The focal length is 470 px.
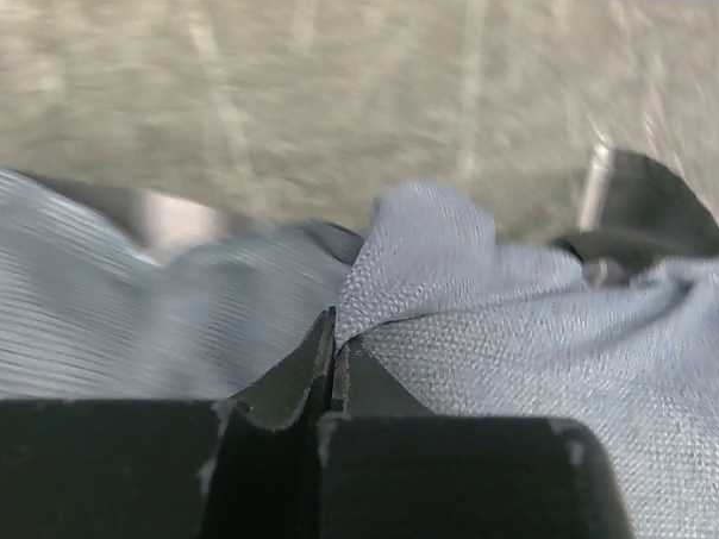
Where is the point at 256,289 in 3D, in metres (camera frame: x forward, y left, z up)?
(0.254, 0.056, -0.011)

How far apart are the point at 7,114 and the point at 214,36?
0.460 feet

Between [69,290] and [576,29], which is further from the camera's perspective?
[576,29]

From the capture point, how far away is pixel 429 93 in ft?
1.241

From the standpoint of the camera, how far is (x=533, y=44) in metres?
0.414

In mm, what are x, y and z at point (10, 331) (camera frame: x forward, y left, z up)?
(220, 167, -30)

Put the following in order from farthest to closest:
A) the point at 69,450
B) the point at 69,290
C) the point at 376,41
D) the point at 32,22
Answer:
the point at 376,41 → the point at 32,22 → the point at 69,290 → the point at 69,450

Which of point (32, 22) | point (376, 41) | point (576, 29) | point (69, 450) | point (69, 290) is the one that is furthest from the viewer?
point (576, 29)

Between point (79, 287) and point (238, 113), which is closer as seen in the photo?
point (79, 287)

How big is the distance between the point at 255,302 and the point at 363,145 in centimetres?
16.8

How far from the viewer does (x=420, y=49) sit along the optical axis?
1.237 ft

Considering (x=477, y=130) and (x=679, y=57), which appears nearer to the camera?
(x=477, y=130)

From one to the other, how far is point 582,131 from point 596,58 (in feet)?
0.245

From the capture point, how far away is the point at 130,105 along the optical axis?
306mm

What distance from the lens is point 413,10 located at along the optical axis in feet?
1.231

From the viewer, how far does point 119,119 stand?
0.304m

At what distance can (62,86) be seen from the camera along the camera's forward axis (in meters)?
0.293

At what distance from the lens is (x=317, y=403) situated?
80 mm

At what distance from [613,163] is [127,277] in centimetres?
40.8

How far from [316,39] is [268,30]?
0.036m

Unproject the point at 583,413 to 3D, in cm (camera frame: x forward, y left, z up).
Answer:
(17.1, -8.3, -5.3)

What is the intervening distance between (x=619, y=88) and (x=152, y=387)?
0.477m

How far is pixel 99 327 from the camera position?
23.5 cm
